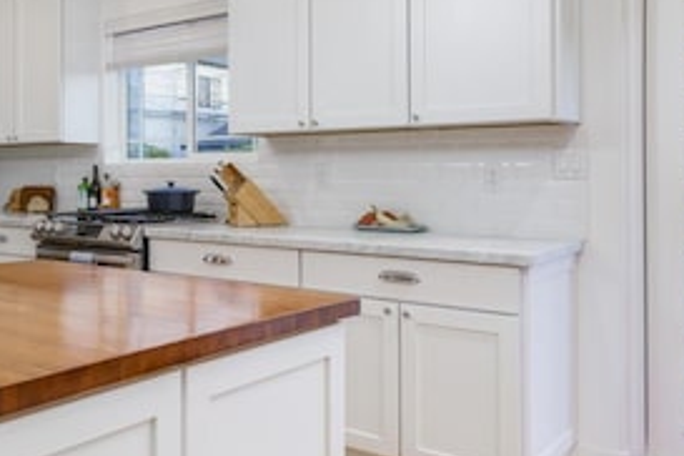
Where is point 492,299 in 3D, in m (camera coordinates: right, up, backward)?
(0.48, -0.23, -2.90)

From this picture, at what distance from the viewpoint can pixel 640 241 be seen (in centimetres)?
334

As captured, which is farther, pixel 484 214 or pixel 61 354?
pixel 484 214

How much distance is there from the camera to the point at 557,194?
134 inches

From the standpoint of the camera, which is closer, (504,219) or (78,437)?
(78,437)

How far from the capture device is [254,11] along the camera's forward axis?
144 inches

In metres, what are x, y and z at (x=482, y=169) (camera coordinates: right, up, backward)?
(0.56, 0.26, -3.53)

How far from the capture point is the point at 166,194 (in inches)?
161

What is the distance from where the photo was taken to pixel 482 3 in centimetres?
315

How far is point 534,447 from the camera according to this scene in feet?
9.83

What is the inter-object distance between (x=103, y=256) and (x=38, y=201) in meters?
1.46

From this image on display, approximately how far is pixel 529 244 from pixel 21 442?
8.00 ft

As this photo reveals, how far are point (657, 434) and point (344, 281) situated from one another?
1317 millimetres

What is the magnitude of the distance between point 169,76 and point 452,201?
1.89m

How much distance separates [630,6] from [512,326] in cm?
133

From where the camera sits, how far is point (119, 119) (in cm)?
471

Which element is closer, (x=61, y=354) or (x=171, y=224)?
(x=61, y=354)

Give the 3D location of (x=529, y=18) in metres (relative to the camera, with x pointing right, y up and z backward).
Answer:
(0.66, 0.78, -3.07)

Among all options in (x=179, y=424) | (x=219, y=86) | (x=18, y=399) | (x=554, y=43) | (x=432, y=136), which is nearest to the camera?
(x=18, y=399)

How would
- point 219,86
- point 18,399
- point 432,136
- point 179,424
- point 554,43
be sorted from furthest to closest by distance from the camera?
1. point 219,86
2. point 432,136
3. point 554,43
4. point 179,424
5. point 18,399

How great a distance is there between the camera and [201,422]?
4.43ft

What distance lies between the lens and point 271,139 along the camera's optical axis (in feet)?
13.3

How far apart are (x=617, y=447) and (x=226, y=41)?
8.55 feet
